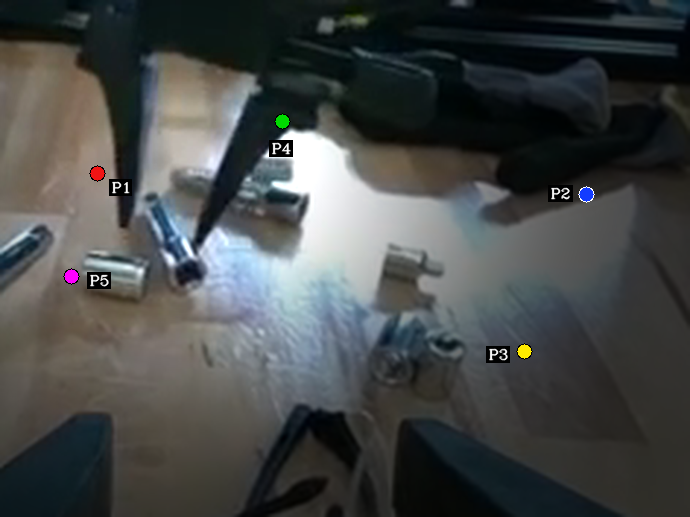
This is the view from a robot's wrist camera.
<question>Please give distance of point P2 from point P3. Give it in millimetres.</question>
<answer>156</answer>
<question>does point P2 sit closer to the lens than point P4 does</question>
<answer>no</answer>
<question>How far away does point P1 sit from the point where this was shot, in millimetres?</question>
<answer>471</answer>
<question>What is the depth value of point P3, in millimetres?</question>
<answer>404</answer>
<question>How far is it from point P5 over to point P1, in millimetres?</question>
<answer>94</answer>
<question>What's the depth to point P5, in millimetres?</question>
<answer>392</answer>
